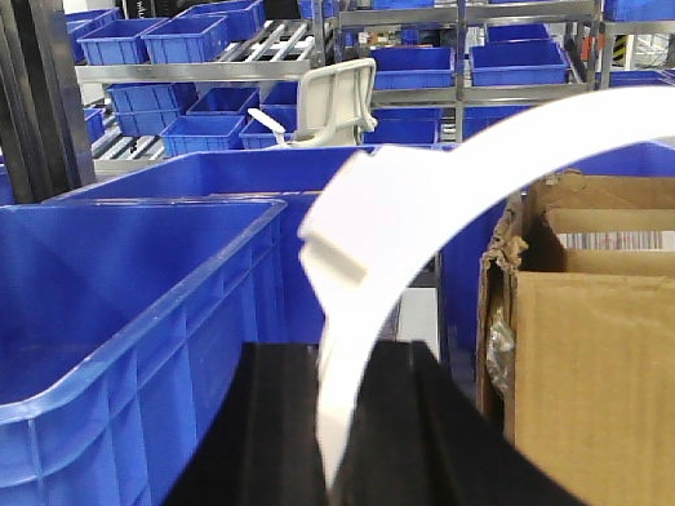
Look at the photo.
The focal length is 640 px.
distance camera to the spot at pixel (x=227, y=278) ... 46.1 centimetres
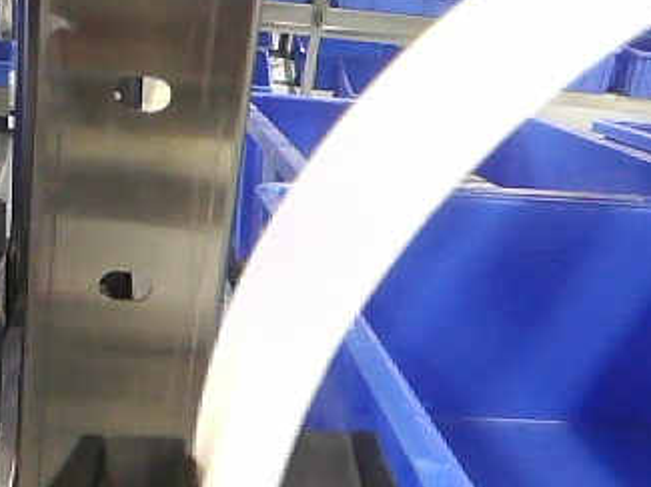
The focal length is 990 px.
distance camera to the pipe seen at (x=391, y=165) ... 9.8 centimetres
